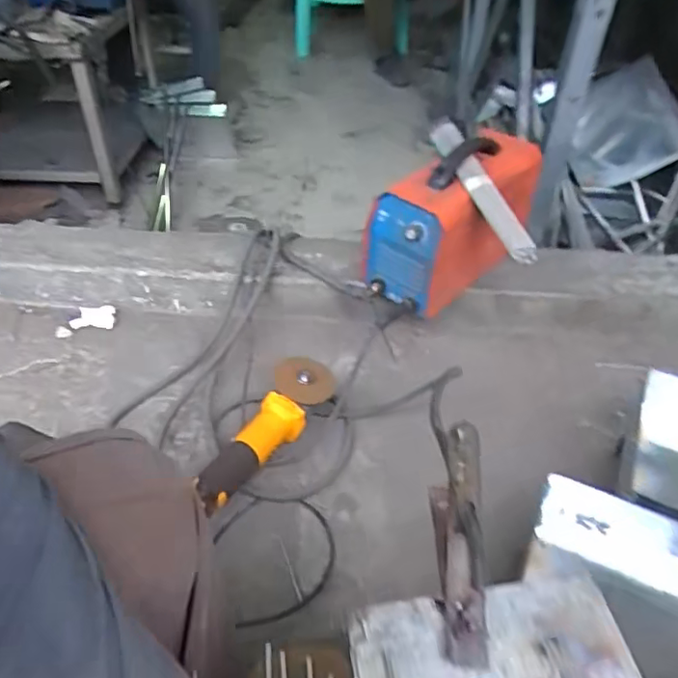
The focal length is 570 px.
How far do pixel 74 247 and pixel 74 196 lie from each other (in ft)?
3.109

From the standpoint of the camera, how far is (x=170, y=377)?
103.9 cm

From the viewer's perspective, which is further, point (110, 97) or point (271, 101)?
point (271, 101)

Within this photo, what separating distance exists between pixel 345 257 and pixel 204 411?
1.289ft

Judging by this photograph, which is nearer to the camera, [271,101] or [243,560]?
[243,560]

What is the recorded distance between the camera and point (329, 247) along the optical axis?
111.7cm

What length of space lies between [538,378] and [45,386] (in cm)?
87.8

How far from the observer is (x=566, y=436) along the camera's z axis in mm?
934

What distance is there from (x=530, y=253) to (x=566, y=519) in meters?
0.354

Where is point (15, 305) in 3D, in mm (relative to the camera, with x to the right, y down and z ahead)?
(-655, -68, 1120)

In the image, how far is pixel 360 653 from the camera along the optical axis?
1.147ft

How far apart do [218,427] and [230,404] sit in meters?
0.047

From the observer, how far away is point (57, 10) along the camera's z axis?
4.908ft

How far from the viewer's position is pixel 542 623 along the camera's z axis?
0.360 metres

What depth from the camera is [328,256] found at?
110.9cm

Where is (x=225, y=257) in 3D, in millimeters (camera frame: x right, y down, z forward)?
(-226, -161, 1108)

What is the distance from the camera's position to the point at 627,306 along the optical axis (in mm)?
1053

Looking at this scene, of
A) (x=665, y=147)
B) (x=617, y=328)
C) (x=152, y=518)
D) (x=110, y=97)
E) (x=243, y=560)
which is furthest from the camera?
(x=110, y=97)

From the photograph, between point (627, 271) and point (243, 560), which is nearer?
point (243, 560)

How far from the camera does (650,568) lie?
0.708m

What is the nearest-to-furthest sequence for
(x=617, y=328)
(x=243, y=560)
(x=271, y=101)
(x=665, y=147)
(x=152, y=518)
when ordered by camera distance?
(x=152, y=518) < (x=243, y=560) < (x=617, y=328) < (x=665, y=147) < (x=271, y=101)

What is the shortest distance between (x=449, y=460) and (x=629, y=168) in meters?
1.546

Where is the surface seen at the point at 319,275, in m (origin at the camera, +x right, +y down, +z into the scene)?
(-0.037, -0.119, 1.053)
